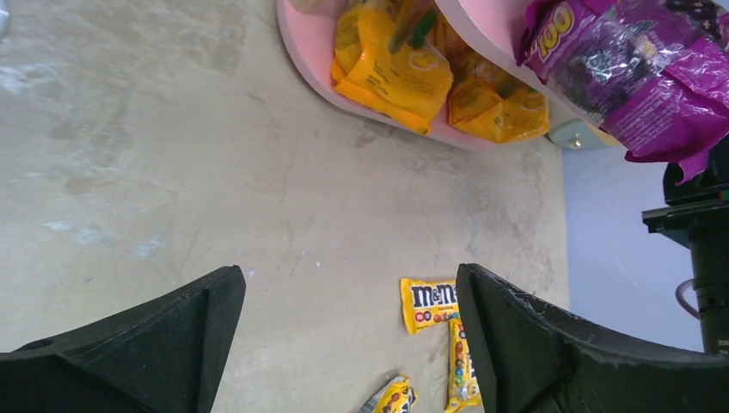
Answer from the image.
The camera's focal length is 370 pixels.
In gripper-forward terms, how far away is the packet at [429, 297] from the tips?
Answer: 14.7 cm
Looking down the gripper's axis, how far ahead of the tips is the magenta bag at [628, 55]?
Answer: 13.9 cm
From the jaws, how far left or right is the magenta bag?
Answer: Right by 16.6 cm
How far laterally do the gripper fingers have to travel to be aligned with the packet at [429, 297]?
Answer: Right by 8.1 cm
